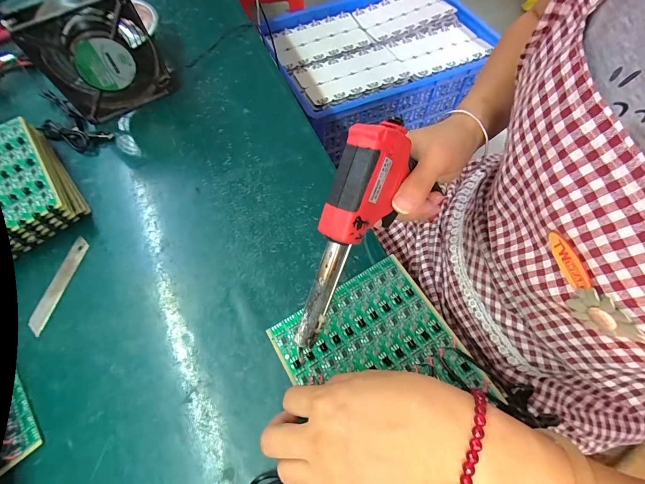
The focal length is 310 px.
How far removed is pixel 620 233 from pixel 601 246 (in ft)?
0.04

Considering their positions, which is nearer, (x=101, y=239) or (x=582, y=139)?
(x=582, y=139)

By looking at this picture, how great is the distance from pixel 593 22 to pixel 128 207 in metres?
0.42

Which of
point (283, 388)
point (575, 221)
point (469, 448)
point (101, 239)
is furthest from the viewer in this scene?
point (101, 239)

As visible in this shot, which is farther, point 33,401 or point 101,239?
point 101,239

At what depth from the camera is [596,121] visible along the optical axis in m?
0.17

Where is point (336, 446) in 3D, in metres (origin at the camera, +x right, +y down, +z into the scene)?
(0.008, 0.116, 0.178)

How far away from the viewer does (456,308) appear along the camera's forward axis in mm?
355

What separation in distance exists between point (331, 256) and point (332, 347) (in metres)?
0.10

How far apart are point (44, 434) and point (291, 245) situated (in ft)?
0.86

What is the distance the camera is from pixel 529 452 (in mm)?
162

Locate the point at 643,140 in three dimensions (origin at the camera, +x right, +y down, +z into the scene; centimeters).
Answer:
(16.2, -5.1, 15.8)

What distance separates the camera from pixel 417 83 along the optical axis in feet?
2.84

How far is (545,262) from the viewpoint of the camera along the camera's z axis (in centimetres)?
22.4

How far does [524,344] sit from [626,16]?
25.4 centimetres

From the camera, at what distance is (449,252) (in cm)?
35.6

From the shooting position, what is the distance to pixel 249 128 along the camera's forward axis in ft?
1.29

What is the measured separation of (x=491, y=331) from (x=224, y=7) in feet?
1.92

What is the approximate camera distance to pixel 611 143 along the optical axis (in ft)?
0.55

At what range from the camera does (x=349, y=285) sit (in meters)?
0.30

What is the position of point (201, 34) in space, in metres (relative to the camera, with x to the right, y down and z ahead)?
(-0.179, -0.308, 0.465)

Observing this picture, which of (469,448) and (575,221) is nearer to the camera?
(469,448)

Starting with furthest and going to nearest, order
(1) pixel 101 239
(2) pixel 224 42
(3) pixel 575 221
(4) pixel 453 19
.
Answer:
(4) pixel 453 19, (2) pixel 224 42, (1) pixel 101 239, (3) pixel 575 221
